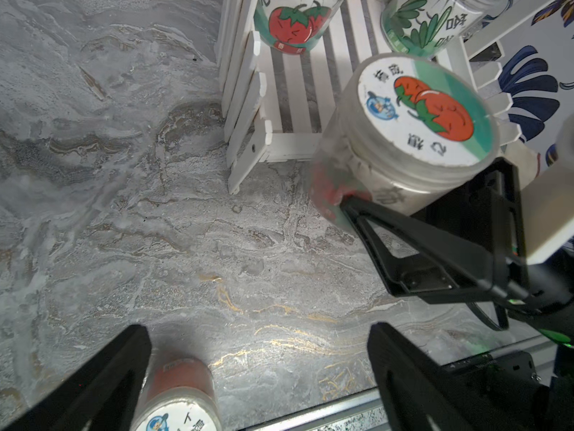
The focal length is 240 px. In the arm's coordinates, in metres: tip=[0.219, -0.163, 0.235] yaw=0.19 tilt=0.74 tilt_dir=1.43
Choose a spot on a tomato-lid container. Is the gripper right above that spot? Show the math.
Tomato-lid container: at (177, 404)
Spot straight below the gripper: (209, 286)
Error right in the picture ≈ -0.030 m
Error up in the picture ≈ -0.082 m
Picture right, in the arm's axes = (cos(yaw), sin(yaw)) = (cos(0.19), sin(0.19)) = (0.982, 0.189)
Picture up, in the arm's axes = (-sin(yaw), cos(yaw)) = (-0.189, 0.982)
Move = error right · picture right + error up · picture up = -0.030 · (0.982, 0.189) + (-0.082) · (-0.189, 0.982) = (-0.014, -0.086) m
Target = tip + move = (0.219, -0.163) + (-0.014, -0.086) = (0.205, -0.249) m
Length of the move = √((-0.014)² + (-0.086)²) = 0.087 m
Lined up (within 0.02 m)? 0.087 ≥ 0.02, so no
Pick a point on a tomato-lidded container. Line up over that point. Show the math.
Tomato-lidded container: at (409, 139)
Spot straight below the gripper: (209, 286)
Error right in the picture ≈ 0.085 m
Error up in the picture ≈ 0.089 m
Picture right, in the arm's axes = (cos(yaw), sin(yaw)) = (cos(0.19), sin(0.19)) = (0.982, 0.189)
Picture up, in the arm's axes = (-sin(yaw), cos(yaw)) = (-0.189, 0.982)
Move = error right · picture right + error up · picture up = 0.085 · (0.982, 0.189) + 0.089 · (-0.189, 0.982) = (0.067, 0.103) m
Target = tip + move = (0.219, -0.163) + (0.067, 0.103) = (0.286, -0.060) m
Length of the move = √(0.067² + 0.103²) = 0.123 m
Lined up to begin with (within 0.02 m)? 0.123 ≥ 0.02, so no
